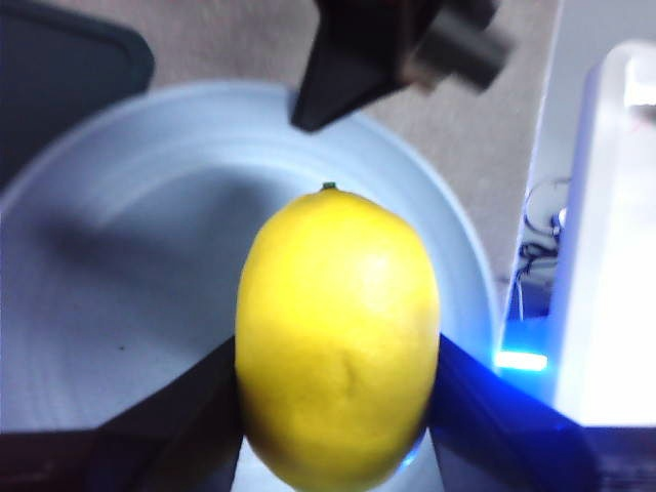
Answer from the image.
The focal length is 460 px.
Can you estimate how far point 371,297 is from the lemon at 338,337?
1.1 centimeters

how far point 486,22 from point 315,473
15.1 centimeters

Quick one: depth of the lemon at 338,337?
9.8 centimeters

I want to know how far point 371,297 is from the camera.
9.9 centimeters

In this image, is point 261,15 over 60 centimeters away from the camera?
no

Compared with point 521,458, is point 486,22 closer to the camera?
no

